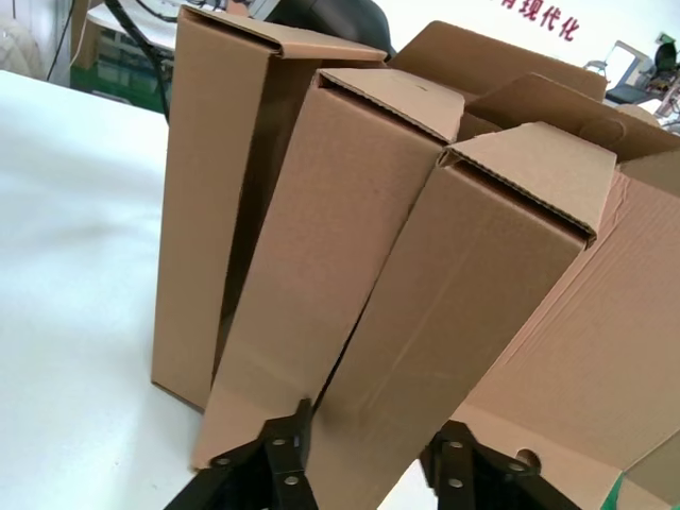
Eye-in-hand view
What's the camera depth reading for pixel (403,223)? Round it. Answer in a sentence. I'd say 0.13 m.
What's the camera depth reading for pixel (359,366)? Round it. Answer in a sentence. I'd say 0.16 m.
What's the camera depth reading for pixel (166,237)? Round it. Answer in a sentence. I'd say 0.22 m.
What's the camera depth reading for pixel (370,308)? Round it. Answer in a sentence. I'd say 0.15 m.
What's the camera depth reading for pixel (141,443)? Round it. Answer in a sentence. I'd say 0.24 m.
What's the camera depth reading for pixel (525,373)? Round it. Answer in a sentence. I'd say 0.36 m.
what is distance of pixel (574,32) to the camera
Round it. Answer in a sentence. The depth is 4.84 m.
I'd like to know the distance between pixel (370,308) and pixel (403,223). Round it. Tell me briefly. roughly 0.03 m
